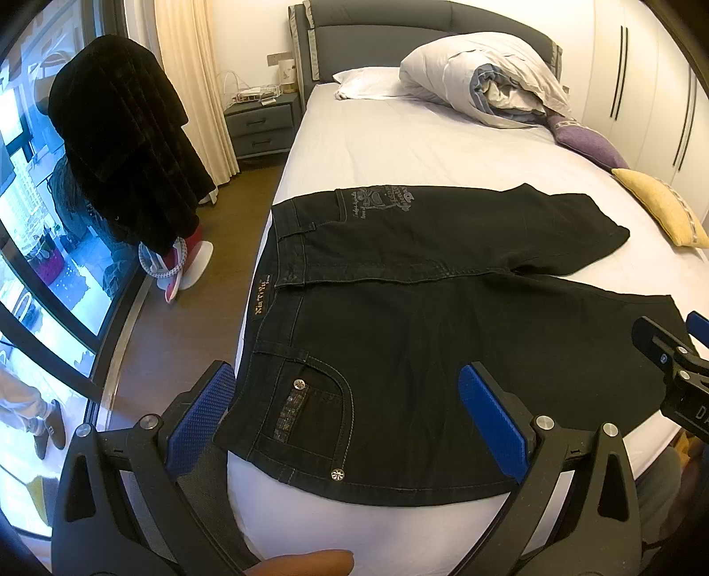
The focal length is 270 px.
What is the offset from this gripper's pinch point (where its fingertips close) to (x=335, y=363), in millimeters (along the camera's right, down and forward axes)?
(-10, 32, 115)

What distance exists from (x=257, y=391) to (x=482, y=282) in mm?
269

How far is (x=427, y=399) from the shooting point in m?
0.225

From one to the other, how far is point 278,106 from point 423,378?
5.714 ft

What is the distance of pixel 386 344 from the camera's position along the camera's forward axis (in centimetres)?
25.9

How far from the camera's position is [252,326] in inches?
10.67

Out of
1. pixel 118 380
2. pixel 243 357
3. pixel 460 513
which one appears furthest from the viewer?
pixel 118 380

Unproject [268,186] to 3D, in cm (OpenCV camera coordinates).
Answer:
(-50.7, -66.3, 164.4)

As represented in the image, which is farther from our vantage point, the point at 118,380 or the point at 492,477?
the point at 118,380

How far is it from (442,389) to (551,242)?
31.0 centimetres

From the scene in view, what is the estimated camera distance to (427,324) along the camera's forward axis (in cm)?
27.2

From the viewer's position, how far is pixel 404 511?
0.167m

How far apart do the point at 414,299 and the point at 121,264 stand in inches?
58.31

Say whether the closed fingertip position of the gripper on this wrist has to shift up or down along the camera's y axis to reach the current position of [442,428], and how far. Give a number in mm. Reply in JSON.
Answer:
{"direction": "down", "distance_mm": 86}

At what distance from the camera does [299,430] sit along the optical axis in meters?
0.205

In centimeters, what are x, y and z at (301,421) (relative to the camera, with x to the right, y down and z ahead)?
(-3.8, 11.0, 21.0)

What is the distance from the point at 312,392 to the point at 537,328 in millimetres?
255

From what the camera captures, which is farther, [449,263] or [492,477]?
[449,263]

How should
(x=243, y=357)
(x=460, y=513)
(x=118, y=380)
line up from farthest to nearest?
(x=118, y=380), (x=243, y=357), (x=460, y=513)

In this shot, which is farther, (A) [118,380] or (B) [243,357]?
(A) [118,380]

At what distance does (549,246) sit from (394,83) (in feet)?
4.251

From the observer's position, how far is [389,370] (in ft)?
0.796

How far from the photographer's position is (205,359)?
37.89 inches

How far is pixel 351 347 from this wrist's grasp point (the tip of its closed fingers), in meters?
0.127

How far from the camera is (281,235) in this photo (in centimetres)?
34.9

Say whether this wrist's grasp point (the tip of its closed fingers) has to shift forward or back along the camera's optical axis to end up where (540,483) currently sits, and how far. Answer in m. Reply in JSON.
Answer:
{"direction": "back", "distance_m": 0.088}

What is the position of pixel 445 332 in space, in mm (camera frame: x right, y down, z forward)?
(99, 43, 266)
